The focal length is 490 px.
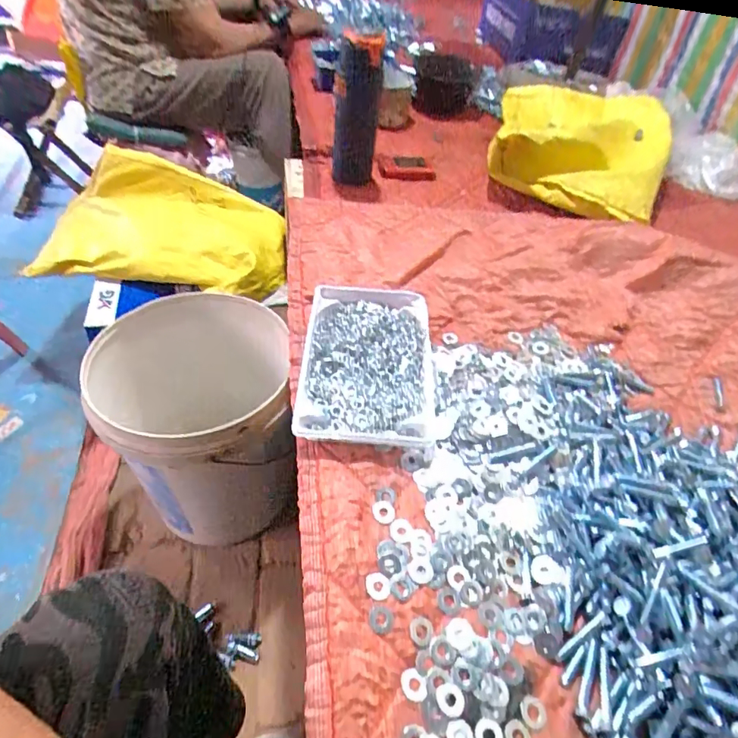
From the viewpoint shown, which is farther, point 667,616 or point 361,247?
point 361,247

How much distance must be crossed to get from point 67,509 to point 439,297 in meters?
0.791

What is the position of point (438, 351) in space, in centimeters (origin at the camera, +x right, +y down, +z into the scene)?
(8.9, -2.2, 62.2)

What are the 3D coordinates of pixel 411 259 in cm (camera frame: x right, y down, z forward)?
(6.4, -16.4, 72.6)

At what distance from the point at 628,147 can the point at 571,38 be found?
35.9cm

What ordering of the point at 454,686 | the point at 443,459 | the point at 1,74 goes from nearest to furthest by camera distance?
the point at 454,686, the point at 443,459, the point at 1,74

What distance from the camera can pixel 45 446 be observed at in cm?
96.2

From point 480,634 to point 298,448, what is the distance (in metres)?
0.245

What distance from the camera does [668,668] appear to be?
37.6cm

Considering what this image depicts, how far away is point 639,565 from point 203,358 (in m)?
0.718

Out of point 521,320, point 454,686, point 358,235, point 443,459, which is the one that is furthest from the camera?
point 358,235

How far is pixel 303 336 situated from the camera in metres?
0.610

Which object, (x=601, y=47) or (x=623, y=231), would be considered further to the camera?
(x=601, y=47)

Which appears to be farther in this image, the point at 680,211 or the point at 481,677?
the point at 680,211

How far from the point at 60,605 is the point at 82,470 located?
26.83 inches

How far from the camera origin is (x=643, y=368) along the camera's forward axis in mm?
633

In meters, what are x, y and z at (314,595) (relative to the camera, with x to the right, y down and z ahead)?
(-0.048, 0.199, 0.428)

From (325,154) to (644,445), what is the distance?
671 mm

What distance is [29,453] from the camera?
0.958 meters

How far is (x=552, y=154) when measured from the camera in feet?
2.598

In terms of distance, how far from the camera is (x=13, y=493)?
0.913 m

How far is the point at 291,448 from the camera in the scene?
2.405 feet

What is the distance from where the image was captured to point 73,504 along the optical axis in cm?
91.5
